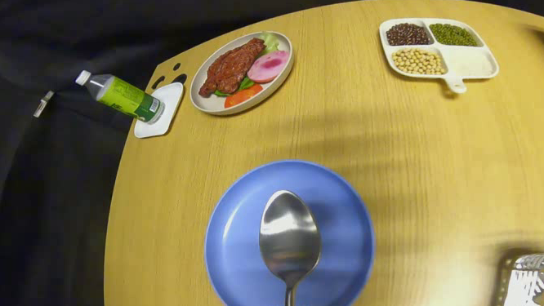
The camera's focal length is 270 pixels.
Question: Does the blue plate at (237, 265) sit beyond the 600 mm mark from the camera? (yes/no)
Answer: No

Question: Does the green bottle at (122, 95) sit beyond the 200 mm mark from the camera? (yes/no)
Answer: Yes

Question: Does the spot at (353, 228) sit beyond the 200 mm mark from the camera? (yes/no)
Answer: Yes

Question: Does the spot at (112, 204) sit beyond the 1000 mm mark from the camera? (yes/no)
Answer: No

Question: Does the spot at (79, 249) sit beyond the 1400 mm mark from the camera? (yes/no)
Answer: No

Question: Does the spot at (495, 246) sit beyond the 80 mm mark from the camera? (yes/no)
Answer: Yes

